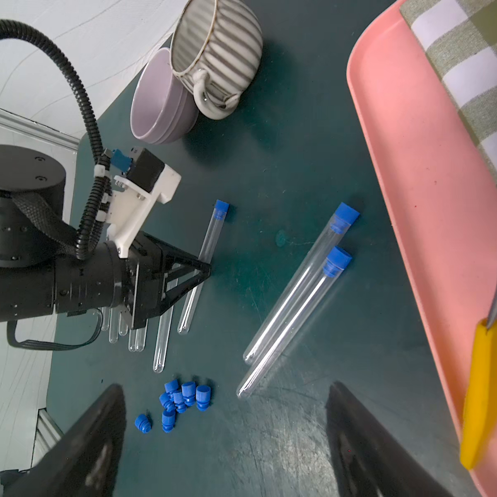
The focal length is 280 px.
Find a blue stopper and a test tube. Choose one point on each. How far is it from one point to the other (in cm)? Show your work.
Blue stopper: at (143, 423), depth ≈ 37.1 cm
Test tube: at (345, 214), depth ≈ 21.9 cm
Difference in the image plane ≈ 31.6 cm
Depth difference = 37.1 - 21.9 = 15.2 cm
Straight-line distance = sqrt(difference in the image plane^2 + depth difference^2) = sqrt(31.6^2 + 15.2^2) = 35.1 cm
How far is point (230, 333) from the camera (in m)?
0.30
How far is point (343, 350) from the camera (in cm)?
21.3
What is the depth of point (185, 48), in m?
0.33
